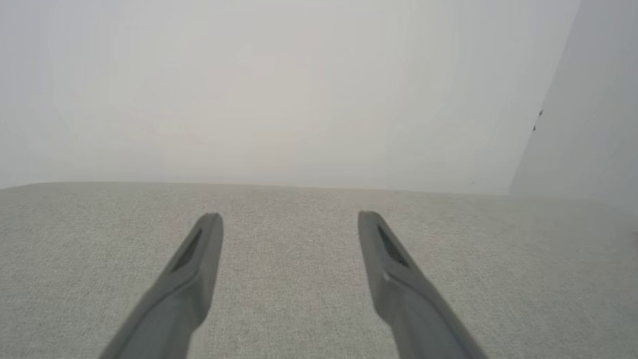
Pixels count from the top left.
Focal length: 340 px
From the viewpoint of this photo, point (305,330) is 27.6 cm away.
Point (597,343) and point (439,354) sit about 34.4 cm from each other.
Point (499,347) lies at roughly 28.8 cm from the camera.
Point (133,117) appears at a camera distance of 58.4 cm.
